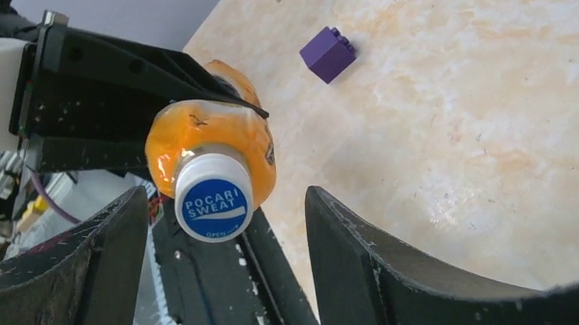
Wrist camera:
Along the line the hand is pointing, how far ahead of the fingertips does the purple cube lie in centimetres?
=> The purple cube: 23.8 cm.
Need depth of the bottle @ x=211, y=151 from the camera. In centimetres, please.
=> Roughly 17.4 cm.
how far left-right is the bottle @ x=211, y=151 relative to the hand
In centimetres, please.
=> Roughly 0.7 cm to the left for the bottle @ x=211, y=151.
Which way is the purple cube from the gripper, left or right?
=> Right, judging by the image.
